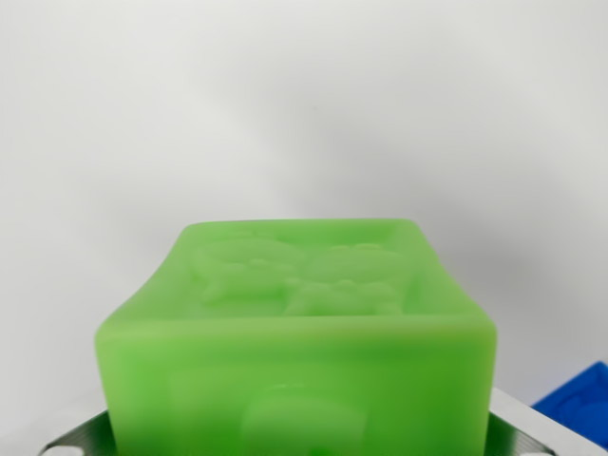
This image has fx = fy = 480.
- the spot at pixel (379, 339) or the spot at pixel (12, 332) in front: the spot at pixel (379, 339)
